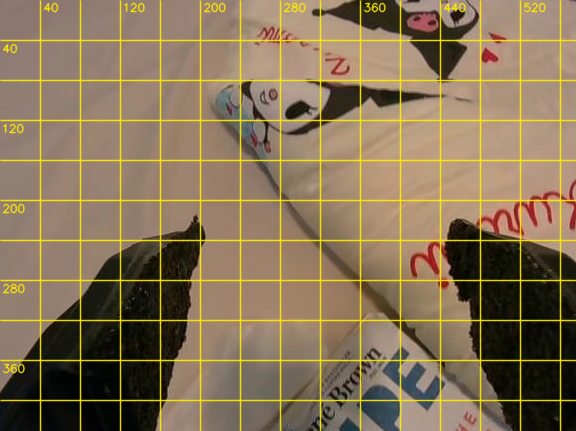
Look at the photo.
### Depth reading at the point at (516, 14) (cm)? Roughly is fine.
52 cm.

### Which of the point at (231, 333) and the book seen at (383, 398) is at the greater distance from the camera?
The point at (231, 333).

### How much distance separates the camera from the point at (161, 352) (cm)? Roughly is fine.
8 cm.

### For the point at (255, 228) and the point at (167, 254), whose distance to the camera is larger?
The point at (255, 228).

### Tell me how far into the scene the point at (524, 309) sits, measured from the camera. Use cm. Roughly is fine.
8 cm.

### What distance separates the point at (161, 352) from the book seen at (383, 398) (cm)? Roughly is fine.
26 cm.

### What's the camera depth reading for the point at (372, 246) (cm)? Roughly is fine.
31 cm.

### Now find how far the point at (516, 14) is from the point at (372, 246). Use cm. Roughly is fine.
43 cm.

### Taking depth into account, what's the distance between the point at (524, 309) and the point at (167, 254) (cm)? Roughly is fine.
7 cm.

